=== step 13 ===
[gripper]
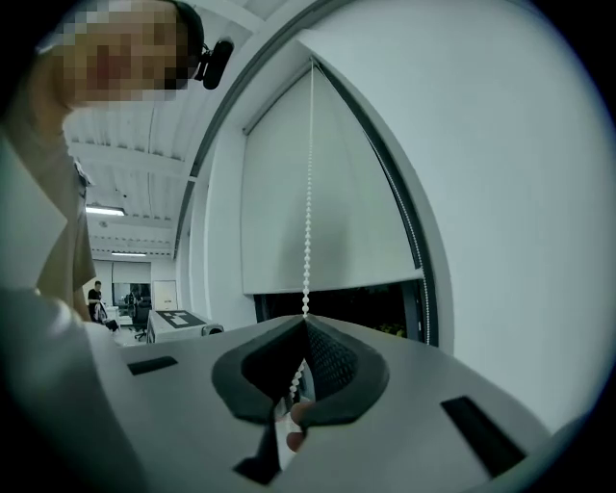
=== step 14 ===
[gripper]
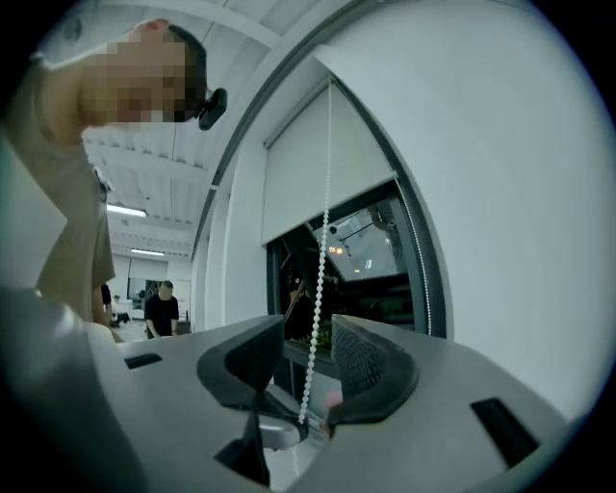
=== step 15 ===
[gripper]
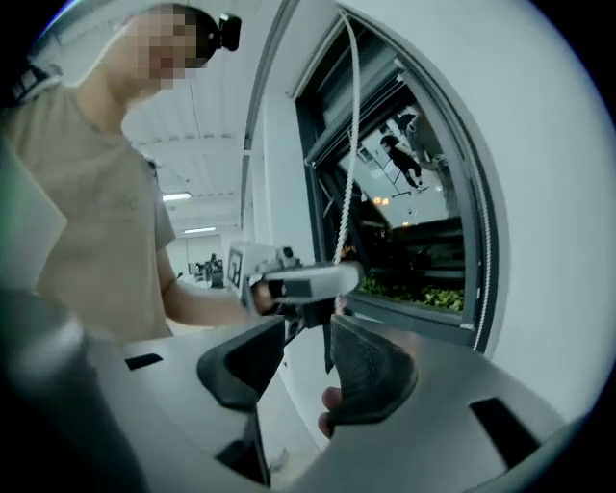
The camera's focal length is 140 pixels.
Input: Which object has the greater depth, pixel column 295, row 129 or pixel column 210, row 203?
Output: The more distant is pixel column 210, row 203.
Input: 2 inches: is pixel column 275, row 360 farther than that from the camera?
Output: yes
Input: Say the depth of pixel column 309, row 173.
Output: That's 35.4 inches.
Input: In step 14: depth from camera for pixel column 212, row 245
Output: 59.8 inches from the camera.
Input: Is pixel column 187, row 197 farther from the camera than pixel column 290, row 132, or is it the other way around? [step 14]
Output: Probably pixel column 187, row 197.
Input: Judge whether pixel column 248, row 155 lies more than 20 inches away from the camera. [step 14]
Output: yes
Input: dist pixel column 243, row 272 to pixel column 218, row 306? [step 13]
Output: My estimate is 8.6 inches.
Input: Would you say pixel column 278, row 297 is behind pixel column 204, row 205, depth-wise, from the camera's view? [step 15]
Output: no
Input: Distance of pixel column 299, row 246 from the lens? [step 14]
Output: The camera is 40.6 inches from pixel column 299, row 246.
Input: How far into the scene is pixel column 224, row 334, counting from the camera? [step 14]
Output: That's 2.8 inches.
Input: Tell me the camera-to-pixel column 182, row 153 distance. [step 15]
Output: It's about 57.9 inches away.
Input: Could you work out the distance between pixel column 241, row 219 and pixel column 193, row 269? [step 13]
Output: 39.5 inches
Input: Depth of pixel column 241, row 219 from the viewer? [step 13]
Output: 33.0 inches or so.
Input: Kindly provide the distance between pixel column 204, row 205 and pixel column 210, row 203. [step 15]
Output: Best guess: 8.9 inches.
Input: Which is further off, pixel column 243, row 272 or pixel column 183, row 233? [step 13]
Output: The farther one is pixel column 183, row 233.
